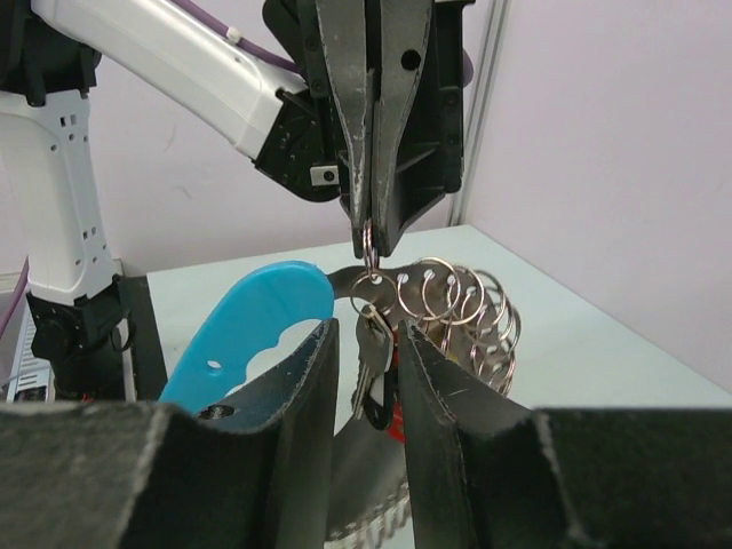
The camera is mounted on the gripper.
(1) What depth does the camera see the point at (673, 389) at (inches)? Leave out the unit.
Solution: 24.5
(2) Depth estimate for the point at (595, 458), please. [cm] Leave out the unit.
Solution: 3.2
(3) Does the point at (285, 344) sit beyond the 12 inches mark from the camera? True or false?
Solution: True.
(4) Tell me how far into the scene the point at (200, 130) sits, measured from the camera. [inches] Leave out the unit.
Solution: 29.1
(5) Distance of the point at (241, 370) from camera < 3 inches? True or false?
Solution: False.
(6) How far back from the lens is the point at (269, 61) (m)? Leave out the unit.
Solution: 0.307
